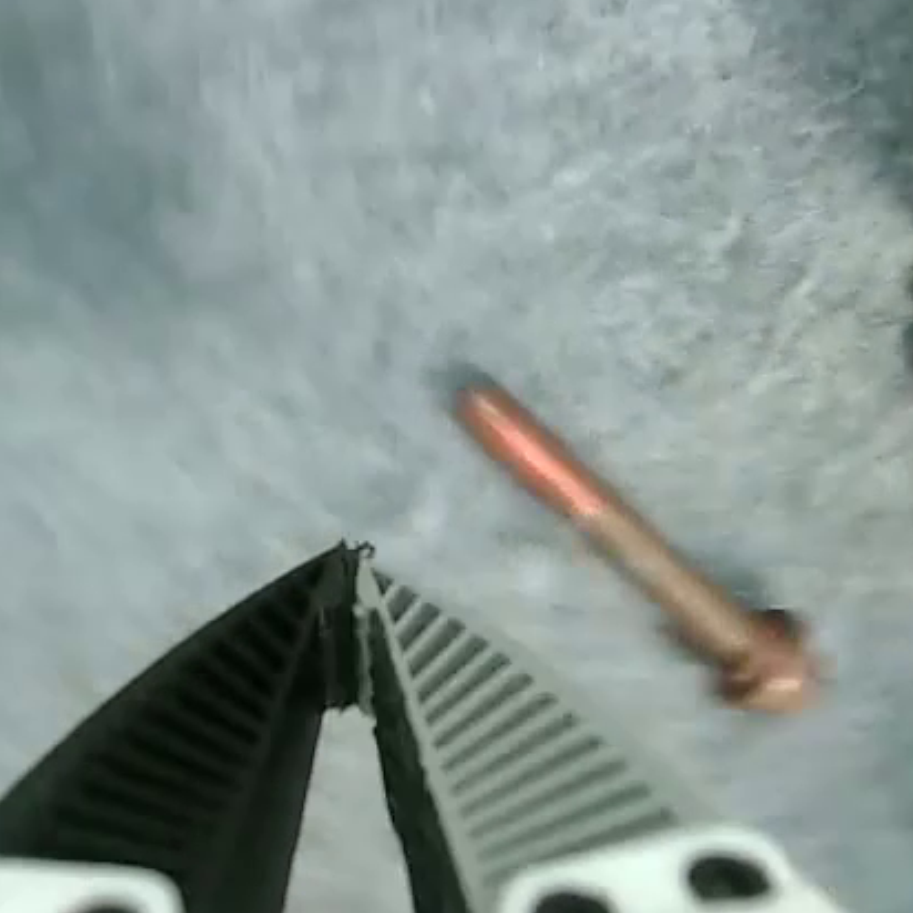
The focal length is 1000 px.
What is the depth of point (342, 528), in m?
0.176
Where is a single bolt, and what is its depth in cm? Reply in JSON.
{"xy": [621, 550], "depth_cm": 17.3}
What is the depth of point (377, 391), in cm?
17.0
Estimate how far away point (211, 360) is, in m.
0.168
